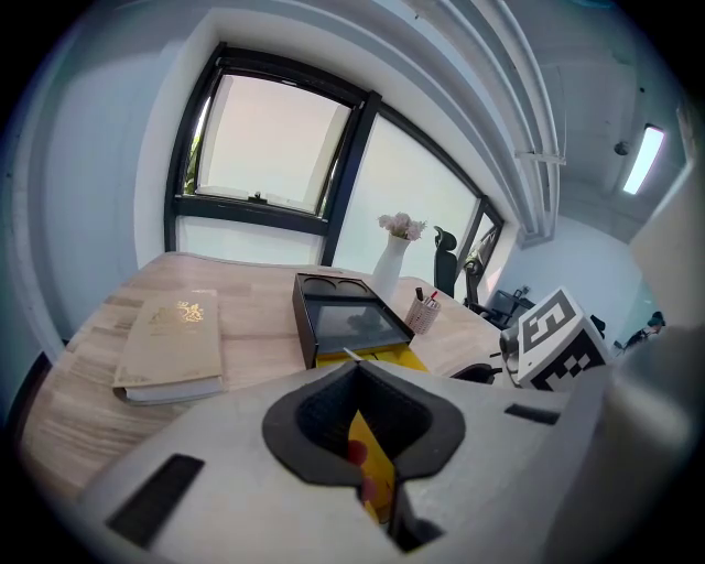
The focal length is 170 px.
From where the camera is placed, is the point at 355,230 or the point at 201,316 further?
the point at 355,230

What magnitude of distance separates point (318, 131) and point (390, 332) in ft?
3.905

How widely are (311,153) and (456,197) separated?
1446mm

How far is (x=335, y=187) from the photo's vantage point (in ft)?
2.928

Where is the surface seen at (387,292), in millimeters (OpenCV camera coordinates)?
(115, 40, 575)

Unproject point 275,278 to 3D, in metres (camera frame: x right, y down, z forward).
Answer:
(-0.261, -0.009, 0.524)

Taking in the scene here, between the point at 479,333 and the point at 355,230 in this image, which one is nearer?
the point at 479,333

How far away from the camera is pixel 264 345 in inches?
10.97

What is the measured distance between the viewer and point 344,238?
1124mm

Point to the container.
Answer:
(369, 469)

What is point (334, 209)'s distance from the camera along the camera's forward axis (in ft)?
3.024

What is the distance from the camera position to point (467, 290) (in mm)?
1362

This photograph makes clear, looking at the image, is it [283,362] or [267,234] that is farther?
[267,234]

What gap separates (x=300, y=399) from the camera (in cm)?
6.1

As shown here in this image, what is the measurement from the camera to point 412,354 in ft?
1.009

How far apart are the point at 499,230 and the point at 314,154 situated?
9.339 ft

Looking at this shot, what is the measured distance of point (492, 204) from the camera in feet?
5.600

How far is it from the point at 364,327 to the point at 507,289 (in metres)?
3.738
